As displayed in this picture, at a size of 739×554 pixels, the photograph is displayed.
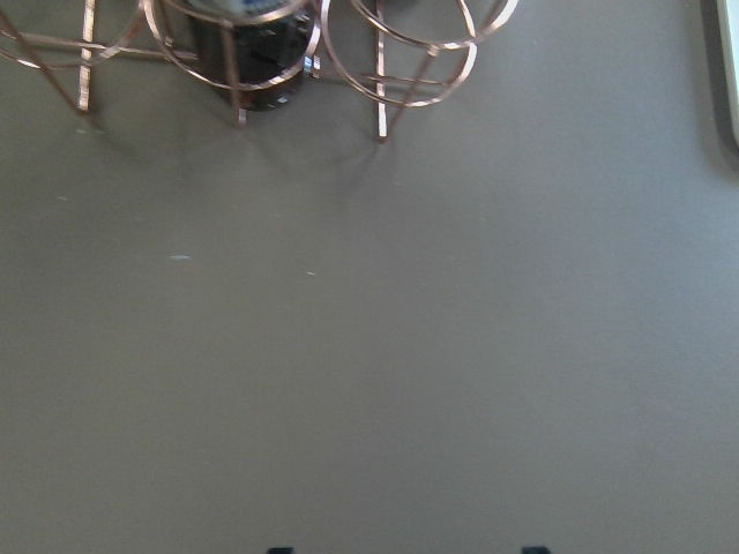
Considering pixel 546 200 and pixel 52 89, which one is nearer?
pixel 52 89

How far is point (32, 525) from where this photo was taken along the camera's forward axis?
0.921 ft

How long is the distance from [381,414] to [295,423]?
0.052 metres

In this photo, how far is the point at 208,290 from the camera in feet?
1.027

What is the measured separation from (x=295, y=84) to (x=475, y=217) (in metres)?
0.141

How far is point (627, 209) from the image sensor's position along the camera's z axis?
373mm

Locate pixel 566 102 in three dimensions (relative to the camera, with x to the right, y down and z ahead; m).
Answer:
(0.137, -0.125, 0.375)

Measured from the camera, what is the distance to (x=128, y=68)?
31.8 centimetres

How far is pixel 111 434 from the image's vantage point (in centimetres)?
29.4

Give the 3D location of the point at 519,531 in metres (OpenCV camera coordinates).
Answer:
(0.092, 0.155, 0.331)

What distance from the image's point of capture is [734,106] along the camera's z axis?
0.399 meters

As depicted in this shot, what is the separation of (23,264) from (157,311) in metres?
0.075

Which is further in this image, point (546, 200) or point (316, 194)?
point (546, 200)

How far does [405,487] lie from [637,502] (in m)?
0.157

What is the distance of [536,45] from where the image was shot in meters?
0.377

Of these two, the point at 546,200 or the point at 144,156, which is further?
the point at 546,200

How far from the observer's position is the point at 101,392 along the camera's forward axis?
0.969 feet

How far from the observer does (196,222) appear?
31.6cm

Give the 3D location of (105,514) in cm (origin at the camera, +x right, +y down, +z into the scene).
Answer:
(-14.2, 12.6, 28.8)

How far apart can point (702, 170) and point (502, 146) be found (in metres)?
0.156

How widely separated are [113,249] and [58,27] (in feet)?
0.448
